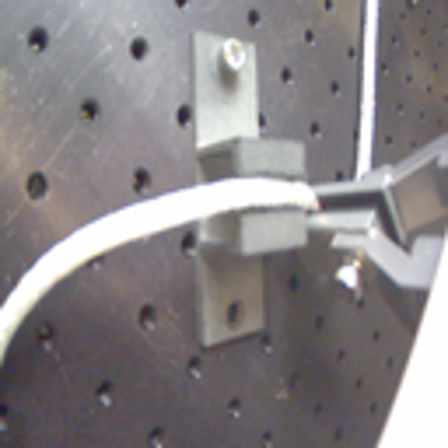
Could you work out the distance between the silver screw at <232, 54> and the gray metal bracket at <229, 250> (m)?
0.058 metres
